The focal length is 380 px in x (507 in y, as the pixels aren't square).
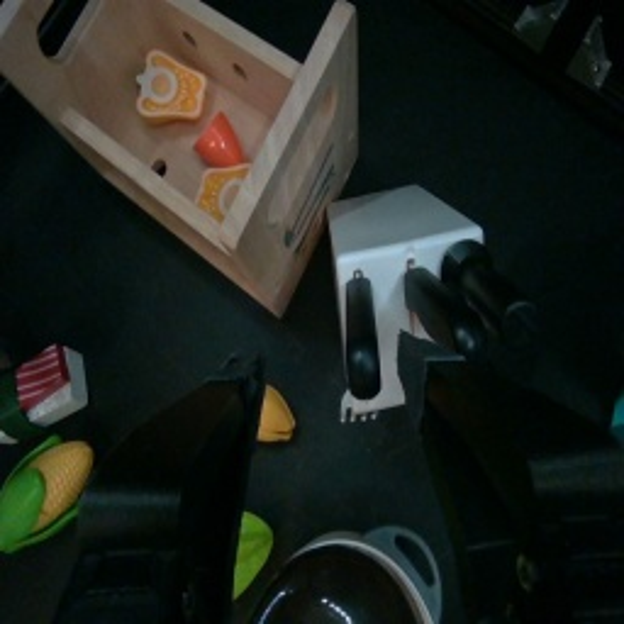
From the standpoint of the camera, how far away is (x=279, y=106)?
30.5 centimetres

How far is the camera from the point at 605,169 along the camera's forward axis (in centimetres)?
30.2

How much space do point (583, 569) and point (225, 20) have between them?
0.313m

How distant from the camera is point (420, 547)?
235 mm

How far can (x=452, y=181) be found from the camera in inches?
12.46

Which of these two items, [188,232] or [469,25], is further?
[469,25]

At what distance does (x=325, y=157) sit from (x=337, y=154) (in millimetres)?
24

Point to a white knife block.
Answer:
(403, 244)

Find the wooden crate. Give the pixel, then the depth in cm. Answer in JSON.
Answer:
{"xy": [210, 123], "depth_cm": 31.3}

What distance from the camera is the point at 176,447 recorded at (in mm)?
81

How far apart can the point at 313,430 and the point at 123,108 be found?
264mm

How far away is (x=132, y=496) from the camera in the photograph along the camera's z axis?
0.232 feet

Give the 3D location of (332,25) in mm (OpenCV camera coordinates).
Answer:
(10, -115, 206)

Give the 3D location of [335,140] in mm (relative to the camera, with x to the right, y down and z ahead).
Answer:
(14, -87, 262)

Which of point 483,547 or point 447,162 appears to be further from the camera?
point 447,162

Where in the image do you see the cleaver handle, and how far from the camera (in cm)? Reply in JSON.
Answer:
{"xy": [364, 342], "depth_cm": 14.7}

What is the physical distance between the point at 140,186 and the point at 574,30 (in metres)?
0.337

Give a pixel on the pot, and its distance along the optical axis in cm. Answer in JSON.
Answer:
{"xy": [340, 586], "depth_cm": 20.7}

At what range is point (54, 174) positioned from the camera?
36.9cm

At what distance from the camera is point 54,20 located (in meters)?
0.364

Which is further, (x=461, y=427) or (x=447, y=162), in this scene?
(x=447, y=162)
